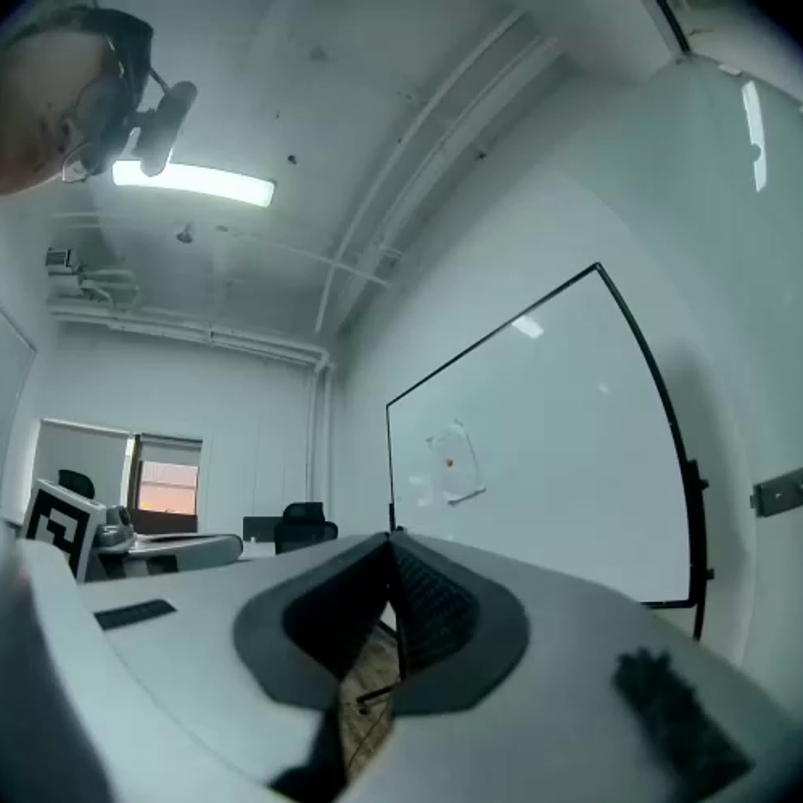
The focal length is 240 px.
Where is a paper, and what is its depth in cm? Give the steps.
Position in the image: (456, 467)
Edges: (442, 432), (467, 497)
Size in the image = √((467 − 442)² + (497 − 432)²) = 70 px
Physical size ≈ 27.6 cm
Depth = focal length × physical size ÷ size in the image = 240 × 27.6 ÷ 70 = 94.6 cm
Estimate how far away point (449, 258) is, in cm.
163.8
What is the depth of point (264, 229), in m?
2.018
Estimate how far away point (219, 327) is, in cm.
217.0
